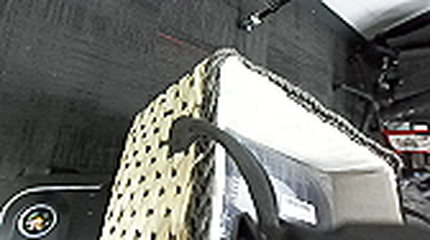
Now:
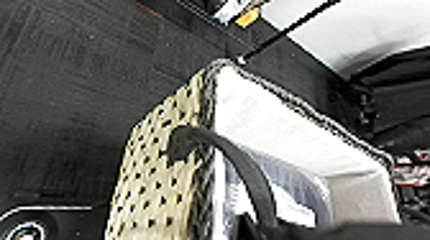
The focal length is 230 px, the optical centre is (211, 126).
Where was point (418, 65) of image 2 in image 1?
out of view
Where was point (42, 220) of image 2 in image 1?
[53, 202]
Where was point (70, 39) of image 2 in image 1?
[65, 0]
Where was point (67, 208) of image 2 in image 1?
[77, 187]
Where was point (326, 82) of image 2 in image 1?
[346, 43]
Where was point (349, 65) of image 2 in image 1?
[374, 23]
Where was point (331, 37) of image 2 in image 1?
out of view
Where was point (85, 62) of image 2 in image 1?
[85, 25]
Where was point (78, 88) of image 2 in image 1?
[79, 55]
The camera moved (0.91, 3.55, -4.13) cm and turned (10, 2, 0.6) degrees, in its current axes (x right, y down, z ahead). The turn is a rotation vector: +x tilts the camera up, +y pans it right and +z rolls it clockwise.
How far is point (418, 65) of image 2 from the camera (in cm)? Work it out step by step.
Match in image 1: out of view, so can't triangulate
Depth: about 132.4 cm
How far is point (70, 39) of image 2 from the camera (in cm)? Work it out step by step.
Match in image 1: (65, 0)
Lens distortion: small
Without the rotation = (65, 0) rotated by (-10, -2, -0.6) degrees = (64, 47)
Disparity in y = 47 - 39 = 8 px, too small to triangulate
Depth: about 78.2 cm
